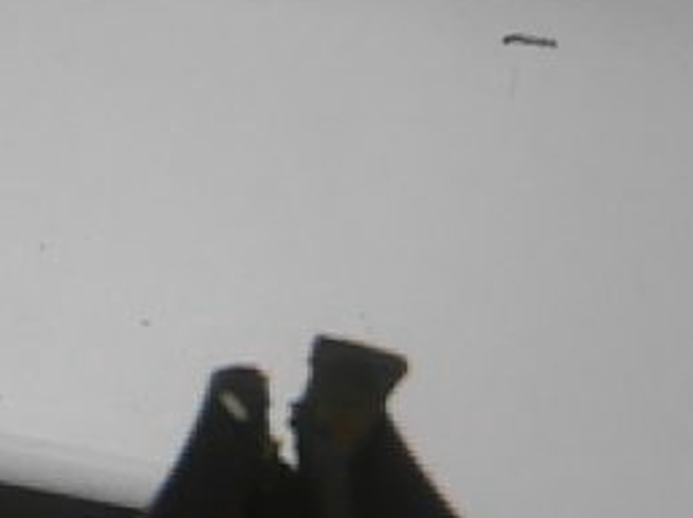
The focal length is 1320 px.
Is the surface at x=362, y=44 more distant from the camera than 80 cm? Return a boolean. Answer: false
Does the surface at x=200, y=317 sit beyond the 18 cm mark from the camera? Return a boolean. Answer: true
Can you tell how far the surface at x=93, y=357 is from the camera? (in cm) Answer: 33.1 cm
